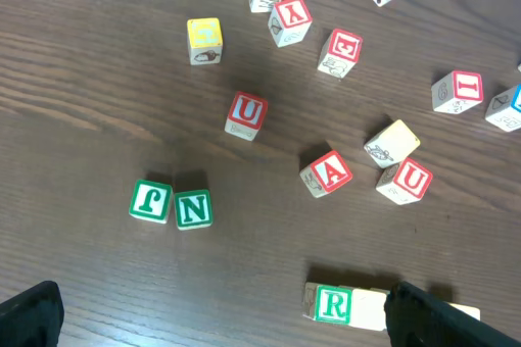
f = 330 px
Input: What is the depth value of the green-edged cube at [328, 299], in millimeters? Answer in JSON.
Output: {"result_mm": 269}
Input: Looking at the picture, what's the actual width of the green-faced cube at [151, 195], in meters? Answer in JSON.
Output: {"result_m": 0.031}
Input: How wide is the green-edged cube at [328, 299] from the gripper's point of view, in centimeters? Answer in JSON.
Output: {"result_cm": 3.9}
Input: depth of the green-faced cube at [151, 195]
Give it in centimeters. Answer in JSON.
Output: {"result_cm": 27.3}
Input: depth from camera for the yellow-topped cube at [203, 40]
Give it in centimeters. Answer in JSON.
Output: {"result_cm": 30.5}
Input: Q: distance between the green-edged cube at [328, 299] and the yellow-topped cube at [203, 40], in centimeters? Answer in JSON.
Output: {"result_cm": 25.2}
